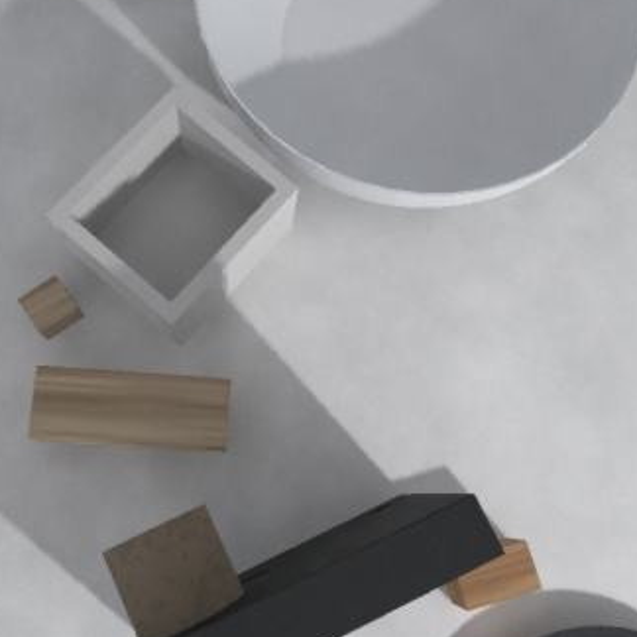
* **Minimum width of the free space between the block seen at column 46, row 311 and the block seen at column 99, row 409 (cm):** 1.5
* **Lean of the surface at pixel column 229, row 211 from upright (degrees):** 90
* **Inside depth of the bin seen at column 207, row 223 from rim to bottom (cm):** 3.9
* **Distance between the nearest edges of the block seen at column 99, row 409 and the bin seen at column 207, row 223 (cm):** 1.6
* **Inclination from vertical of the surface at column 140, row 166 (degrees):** 0
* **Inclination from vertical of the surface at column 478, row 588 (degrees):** 90
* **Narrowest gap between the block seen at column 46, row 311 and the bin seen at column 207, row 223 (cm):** 1.4
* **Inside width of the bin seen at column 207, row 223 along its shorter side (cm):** 5.7
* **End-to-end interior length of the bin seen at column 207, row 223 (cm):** 6.5
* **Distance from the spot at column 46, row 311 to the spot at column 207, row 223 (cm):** 8.3
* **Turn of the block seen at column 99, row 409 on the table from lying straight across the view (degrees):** 3
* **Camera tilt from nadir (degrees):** 15
